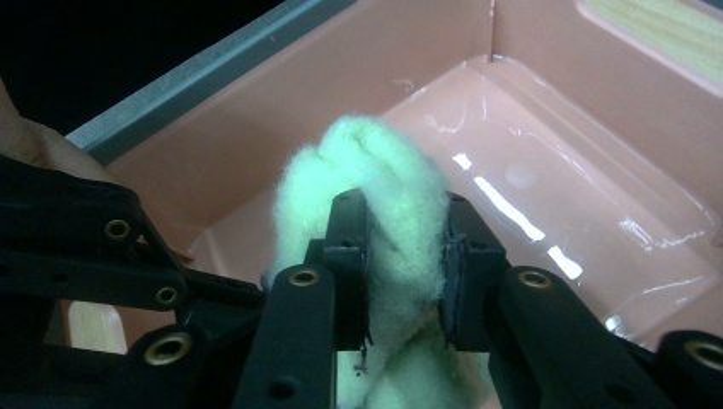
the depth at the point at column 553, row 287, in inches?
3 in
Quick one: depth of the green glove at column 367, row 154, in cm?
9 cm
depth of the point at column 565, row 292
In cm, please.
7 cm
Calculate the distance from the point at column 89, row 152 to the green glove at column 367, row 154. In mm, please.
144 mm
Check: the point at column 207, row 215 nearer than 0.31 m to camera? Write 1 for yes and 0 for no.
1
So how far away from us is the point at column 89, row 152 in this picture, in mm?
165 mm
